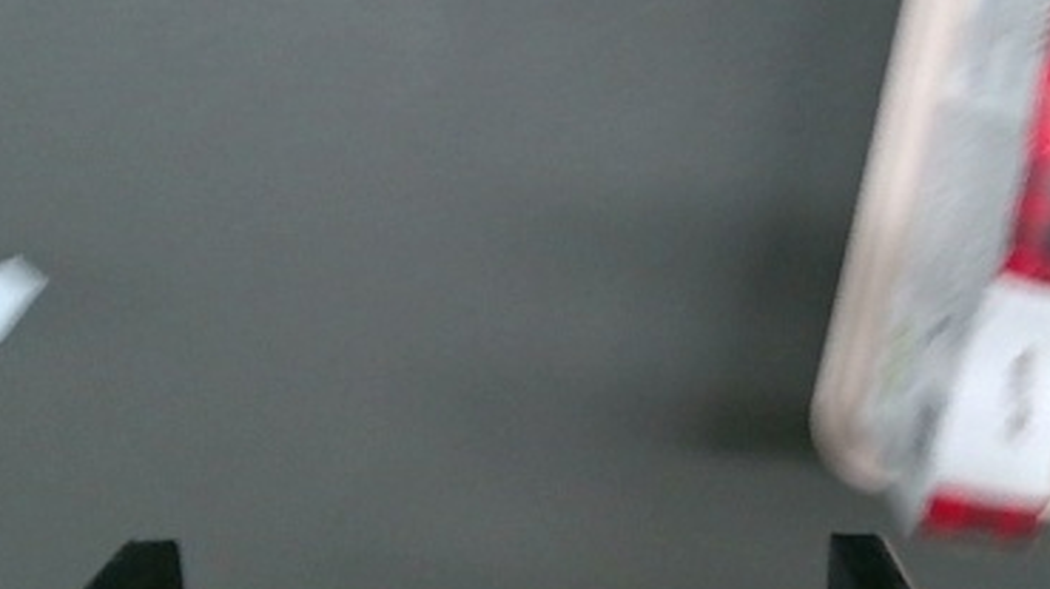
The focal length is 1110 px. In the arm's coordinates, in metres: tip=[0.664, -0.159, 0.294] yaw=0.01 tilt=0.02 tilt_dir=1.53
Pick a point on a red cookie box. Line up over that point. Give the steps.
Red cookie box: at (1042, 209)
Spot straight below the gripper: (545, 214)
Offset right in the image ~ 0.158 m
Offset up in the image ~ 0.017 m
Image right, in the arm's axes = (cos(yaw), sin(yaw)) = (cos(0.01), sin(0.01)) = (1.000, 0.010)
Image up, in the arm's axes = (-sin(yaw), cos(yaw)) = (-0.010, 1.000)
Move = offset right * image right + offset up * image up = 0.158 * (1.000, 0.010) + 0.017 * (-0.010, 1.000) = (0.158, 0.019) m
Goal = tip + move = (0.664, -0.159) + (0.158, 0.019) = (0.822, -0.140) m
Distance to move = sqrt(0.158**2 + 0.019**2) = 0.159 m
Lined up before moving (within 0.02 m)? 0.159 >= 0.02, so no
